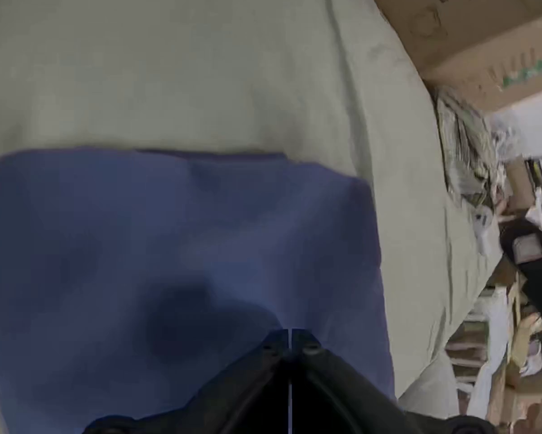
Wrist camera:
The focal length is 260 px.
Operator: How much farther from the camera is point x=495, y=330 than point x=318, y=269 (cm)? Digits only.
Robot: 39.6
Operator: Checking: how far is point x=428, y=147 from my camera right now (cm)? Digits only.
Robot: 41.4
Operator: Estimate the true distance between point x=215, y=159 and point x=240, y=189. Report lengths in cm. Digits only.
Robot: 2.6
